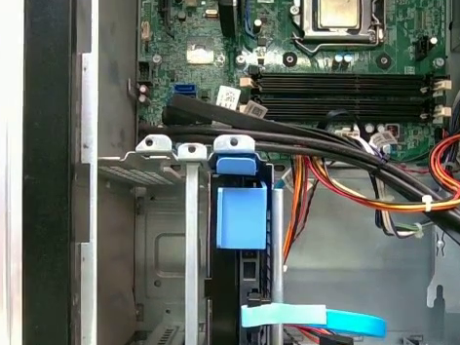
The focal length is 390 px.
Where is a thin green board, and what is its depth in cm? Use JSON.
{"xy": [415, 5], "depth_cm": 30.6}
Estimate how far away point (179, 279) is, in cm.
31.8
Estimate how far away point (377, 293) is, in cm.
32.1
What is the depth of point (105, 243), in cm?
23.8
